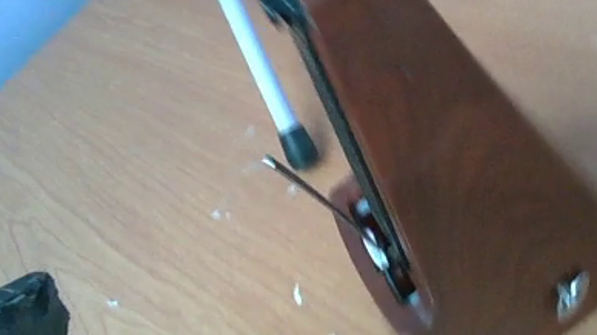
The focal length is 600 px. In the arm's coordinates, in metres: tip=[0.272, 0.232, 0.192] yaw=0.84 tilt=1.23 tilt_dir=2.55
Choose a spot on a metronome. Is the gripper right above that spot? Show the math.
Metronome: pixel (456, 197)
Spot straight below the gripper: below the picture
Offset right in the picture ≈ 0.001 m
Offset up in the picture ≈ 0.064 m
Picture right, in the arm's axes = (cos(yaw), sin(yaw)) = (cos(0.84), sin(0.84)) = (0.667, 0.745)
Picture up, in the arm's axes = (-sin(yaw), cos(yaw)) = (-0.745, 0.667)
Move = offset right × picture right + offset up × picture up = 0.001 × (0.667, 0.745) + 0.064 × (-0.745, 0.667) = (-0.047, 0.043) m
Goal = tip + move = (0.272, 0.232) + (-0.047, 0.043) = (0.225, 0.275) m
Length of the move = √((-0.047)² + 0.043²) = 0.064 m
Lined up (within 0.02 m)? 0.064 ≥ 0.02, so no
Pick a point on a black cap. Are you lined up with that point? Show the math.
Black cap: pixel (297, 145)
Spot straight below the gripper: below the picture
Offset right in the picture ≈ -0.109 m
Offset up in the picture ≈ 0.183 m
Picture right, in the arm's axes = (cos(yaw), sin(yaw)) = (cos(0.84), sin(0.84)) = (0.667, 0.745)
Picture up, in the arm's axes = (-sin(yaw), cos(yaw)) = (-0.745, 0.667)
Move = offset right × picture right + offset up × picture up = -0.109 × (0.667, 0.745) + 0.183 × (-0.745, 0.667) = (-0.209, 0.041) m
Goal = tip + move = (0.272, 0.232) + (-0.209, 0.041) = (0.063, 0.273) m
Length of the move = √((-0.209)² + 0.041²) = 0.213 m
Lined up (within 0.02 m)? 0.213 ≥ 0.02, so no
